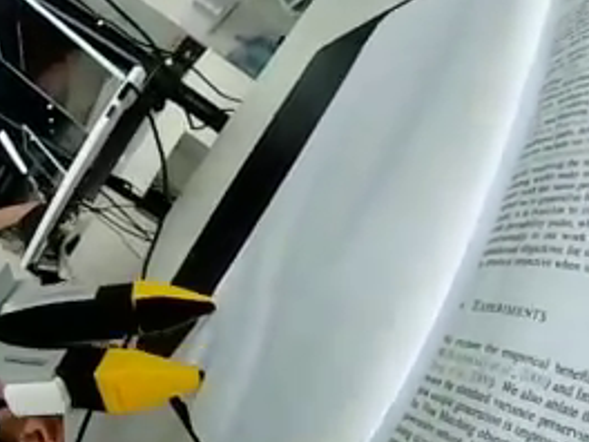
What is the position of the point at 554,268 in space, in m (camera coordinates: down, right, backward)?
(0.010, 0.062, -0.100)

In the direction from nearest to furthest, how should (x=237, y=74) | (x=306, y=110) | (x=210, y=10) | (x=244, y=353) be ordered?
(x=244, y=353), (x=306, y=110), (x=237, y=74), (x=210, y=10)

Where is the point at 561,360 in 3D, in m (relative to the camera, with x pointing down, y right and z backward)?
(0.027, 0.057, -0.085)

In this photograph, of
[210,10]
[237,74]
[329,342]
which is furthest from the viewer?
[210,10]

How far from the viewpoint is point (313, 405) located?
0.143 meters

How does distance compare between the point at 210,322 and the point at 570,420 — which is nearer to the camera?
the point at 570,420

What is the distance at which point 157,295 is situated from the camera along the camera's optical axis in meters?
0.258

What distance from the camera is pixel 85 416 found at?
35.2 centimetres

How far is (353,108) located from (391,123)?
6.1cm

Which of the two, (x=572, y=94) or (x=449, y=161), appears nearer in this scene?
(x=572, y=94)

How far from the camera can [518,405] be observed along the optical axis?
0.284ft

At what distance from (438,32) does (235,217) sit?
0.190 meters

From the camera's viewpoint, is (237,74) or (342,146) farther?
(237,74)

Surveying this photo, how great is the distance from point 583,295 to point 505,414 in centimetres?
3.1

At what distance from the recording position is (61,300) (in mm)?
249

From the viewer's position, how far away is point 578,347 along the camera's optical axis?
3.26 inches

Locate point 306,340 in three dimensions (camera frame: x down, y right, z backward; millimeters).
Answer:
(44, 5, -171)

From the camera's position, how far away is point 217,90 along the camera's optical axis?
1.957 metres

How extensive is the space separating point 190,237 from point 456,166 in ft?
0.959

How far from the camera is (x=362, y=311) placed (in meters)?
0.153

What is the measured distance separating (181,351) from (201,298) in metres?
0.036

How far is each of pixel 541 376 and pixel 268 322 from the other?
0.438 ft

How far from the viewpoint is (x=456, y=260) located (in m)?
0.131
